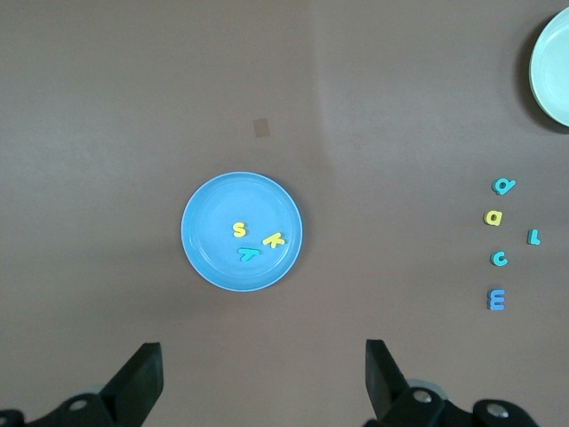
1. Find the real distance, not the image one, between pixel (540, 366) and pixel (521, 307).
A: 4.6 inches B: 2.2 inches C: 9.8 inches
A
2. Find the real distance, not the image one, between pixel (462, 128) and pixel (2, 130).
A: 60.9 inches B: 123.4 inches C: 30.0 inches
C
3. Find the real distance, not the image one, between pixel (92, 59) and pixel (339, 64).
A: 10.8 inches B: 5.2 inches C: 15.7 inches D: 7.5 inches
C
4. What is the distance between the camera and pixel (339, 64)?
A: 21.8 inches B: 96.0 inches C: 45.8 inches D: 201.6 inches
A
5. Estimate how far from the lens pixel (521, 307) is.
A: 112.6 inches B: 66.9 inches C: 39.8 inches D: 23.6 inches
D
